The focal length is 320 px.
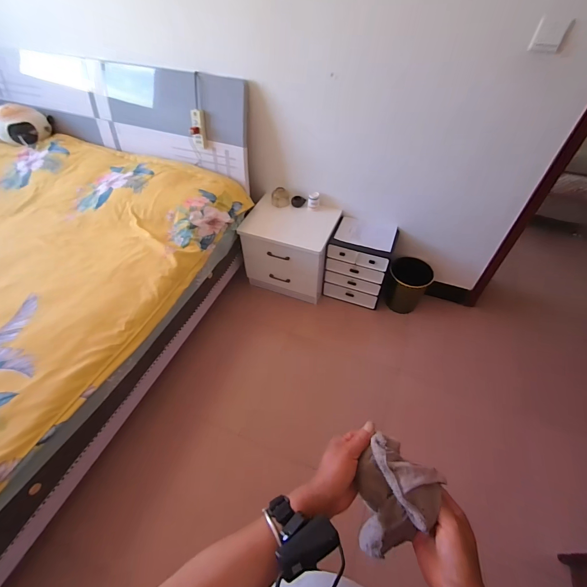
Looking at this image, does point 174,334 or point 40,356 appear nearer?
point 40,356

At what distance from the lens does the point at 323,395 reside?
183.7 cm

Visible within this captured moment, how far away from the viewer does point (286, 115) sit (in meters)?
1.69

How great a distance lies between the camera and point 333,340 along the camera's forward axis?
2.06 metres

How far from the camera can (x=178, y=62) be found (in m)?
1.80

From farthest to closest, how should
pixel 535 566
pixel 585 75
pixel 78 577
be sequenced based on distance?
pixel 535 566, pixel 78 577, pixel 585 75

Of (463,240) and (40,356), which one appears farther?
(463,240)

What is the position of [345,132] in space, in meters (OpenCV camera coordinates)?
(0.270, -0.836, 1.657)

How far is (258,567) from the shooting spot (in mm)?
348

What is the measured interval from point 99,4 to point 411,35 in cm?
155.7

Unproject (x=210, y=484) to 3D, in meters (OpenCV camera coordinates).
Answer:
(-0.357, 0.828, 1.350)

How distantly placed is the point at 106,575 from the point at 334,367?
146.5 centimetres

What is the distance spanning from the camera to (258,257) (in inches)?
70.74

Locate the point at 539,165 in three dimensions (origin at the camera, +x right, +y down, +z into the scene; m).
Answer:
(0.993, -0.517, 1.280)

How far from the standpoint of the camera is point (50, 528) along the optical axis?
1179mm

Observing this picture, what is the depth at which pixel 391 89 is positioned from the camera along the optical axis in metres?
1.46

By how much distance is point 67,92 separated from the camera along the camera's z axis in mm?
1828

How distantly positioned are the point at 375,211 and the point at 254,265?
2.438 feet

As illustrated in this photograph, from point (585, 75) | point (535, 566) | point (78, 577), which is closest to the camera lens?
point (585, 75)

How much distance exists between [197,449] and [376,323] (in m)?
1.27

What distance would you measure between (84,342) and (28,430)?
1.008 feet

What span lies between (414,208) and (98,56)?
197.9 cm

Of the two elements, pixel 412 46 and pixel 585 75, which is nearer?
pixel 585 75
